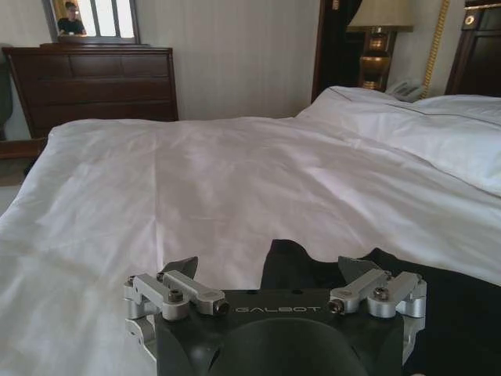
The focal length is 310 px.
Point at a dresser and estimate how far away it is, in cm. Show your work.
Position in the image: (89, 83)
Endpoints: (17, 91), (173, 71)
Size in pixels = sqrt((173 - 17)^2 + (91 - 71)^2) = 157 px
Real size: about 113.8 cm
Distance = focal length * real size / size in pixels = 310 * 113.8 / 157 = 224.7 cm
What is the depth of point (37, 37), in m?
2.517
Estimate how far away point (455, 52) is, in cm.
178.4
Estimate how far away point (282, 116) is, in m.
3.497
